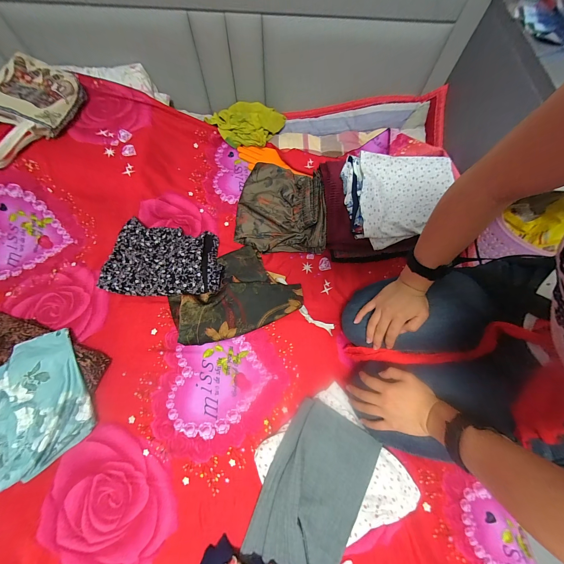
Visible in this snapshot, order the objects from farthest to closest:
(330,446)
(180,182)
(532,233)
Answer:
(532,233)
(180,182)
(330,446)

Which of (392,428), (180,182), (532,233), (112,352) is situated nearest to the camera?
(392,428)

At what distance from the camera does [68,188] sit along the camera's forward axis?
1.980ft

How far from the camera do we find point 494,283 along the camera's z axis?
43.7 centimetres

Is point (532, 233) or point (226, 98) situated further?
point (532, 233)

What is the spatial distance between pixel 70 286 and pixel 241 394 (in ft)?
1.66

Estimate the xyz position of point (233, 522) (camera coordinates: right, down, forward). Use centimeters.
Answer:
(-8.8, 43.8, 43.4)

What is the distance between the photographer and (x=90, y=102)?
2.077 ft

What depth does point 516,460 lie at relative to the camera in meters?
0.24

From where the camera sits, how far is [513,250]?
93.1 cm

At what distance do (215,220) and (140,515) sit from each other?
0.65 metres

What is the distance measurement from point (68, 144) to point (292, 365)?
2.544 feet

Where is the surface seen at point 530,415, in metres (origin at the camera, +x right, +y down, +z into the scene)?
(0.345, 0.185, 0.330)

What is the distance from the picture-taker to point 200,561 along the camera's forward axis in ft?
1.35

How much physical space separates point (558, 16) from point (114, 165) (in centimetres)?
102.9

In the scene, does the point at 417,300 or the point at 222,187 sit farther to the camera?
the point at 222,187

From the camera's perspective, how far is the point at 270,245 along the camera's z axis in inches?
24.56

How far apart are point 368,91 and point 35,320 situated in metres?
1.20

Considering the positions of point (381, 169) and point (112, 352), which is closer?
point (112, 352)

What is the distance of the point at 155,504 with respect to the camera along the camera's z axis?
443 mm

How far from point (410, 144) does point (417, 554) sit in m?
0.96

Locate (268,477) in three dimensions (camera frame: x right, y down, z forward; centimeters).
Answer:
(-2.5, 36.7, 44.8)

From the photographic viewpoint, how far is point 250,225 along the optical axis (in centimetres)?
64.4
